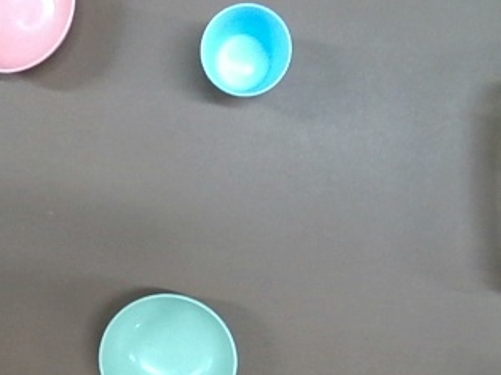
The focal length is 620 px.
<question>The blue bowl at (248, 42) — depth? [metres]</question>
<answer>Roughly 0.592 metres</answer>
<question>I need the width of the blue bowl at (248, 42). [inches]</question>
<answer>Roughly 3.2 inches</answer>
